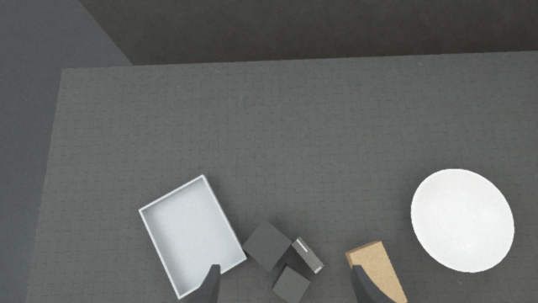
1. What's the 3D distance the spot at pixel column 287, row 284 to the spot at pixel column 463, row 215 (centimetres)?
~30.7 cm.
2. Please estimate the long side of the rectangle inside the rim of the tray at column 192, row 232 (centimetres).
~14.4 cm.
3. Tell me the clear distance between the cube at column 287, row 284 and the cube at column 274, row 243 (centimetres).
~1.4 cm.
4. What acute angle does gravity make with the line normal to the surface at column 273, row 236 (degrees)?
~0°.
